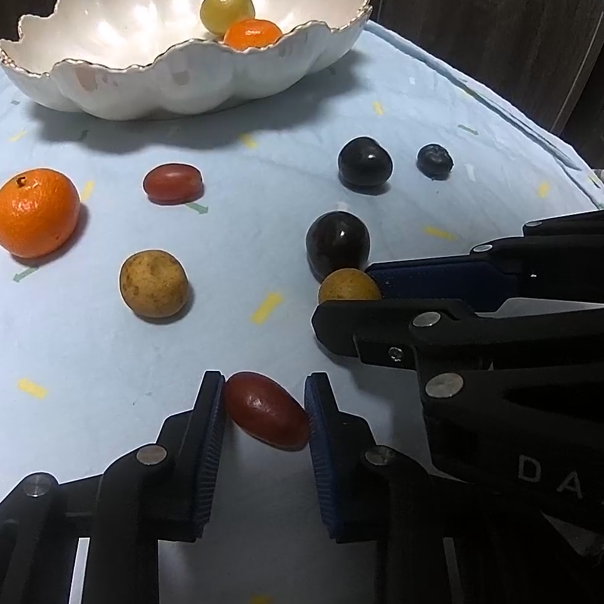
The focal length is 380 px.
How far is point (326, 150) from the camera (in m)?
0.206
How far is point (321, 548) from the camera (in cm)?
9.8
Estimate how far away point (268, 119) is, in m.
0.224
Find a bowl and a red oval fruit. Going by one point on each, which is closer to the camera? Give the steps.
Bowl: at (118, 91), depth ≈ 16.9 cm
Red oval fruit: at (265, 410), depth ≈ 10.9 cm
Compare the depths: 10.9 < 16.9
Closer: red oval fruit
